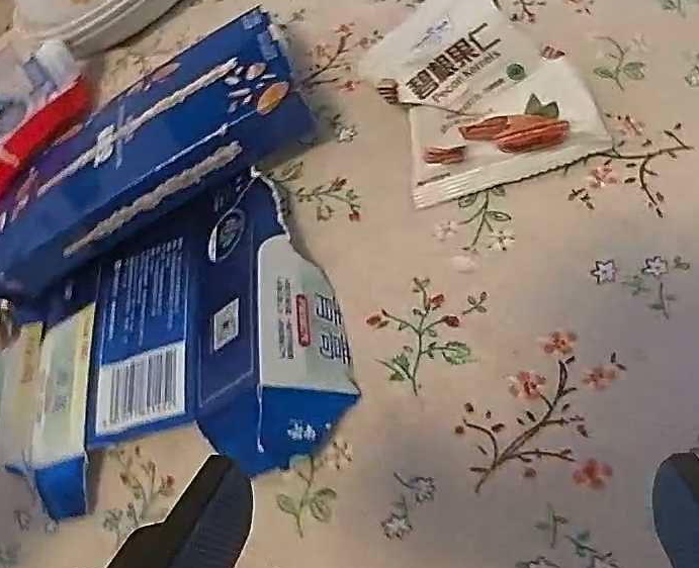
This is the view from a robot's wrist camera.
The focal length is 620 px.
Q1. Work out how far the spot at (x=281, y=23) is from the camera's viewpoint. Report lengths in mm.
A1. Depth: 326 mm.

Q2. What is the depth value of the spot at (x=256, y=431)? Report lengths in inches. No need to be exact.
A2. About 8 in from the camera.

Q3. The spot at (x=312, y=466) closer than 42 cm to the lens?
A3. Yes.

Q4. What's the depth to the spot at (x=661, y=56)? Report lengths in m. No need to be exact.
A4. About 0.24 m from the camera.

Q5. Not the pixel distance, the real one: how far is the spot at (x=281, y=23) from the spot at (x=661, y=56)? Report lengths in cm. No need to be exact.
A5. Estimated: 20 cm.

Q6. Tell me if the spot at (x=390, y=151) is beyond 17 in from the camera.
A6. No.

